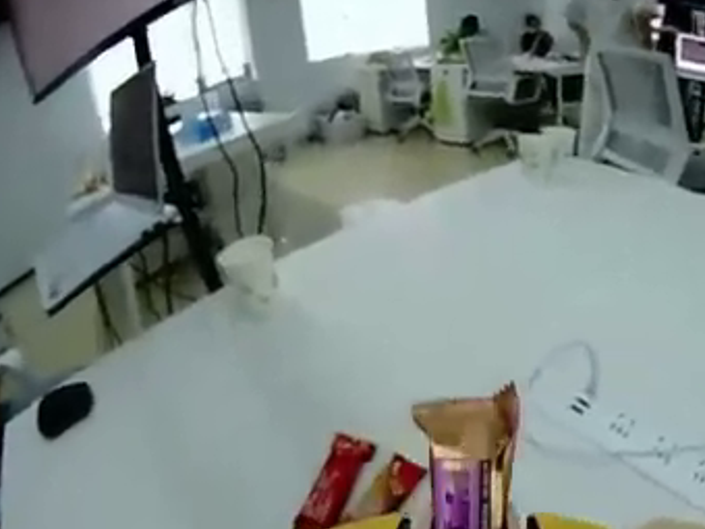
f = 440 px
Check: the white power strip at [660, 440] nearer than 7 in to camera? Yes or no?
no

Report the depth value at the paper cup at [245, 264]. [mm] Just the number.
526

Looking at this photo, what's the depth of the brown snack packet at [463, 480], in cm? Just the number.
11.7

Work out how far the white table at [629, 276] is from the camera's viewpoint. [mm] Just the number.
467

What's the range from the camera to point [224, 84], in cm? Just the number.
424.4

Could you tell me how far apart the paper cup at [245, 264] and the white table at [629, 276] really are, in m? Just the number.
0.474

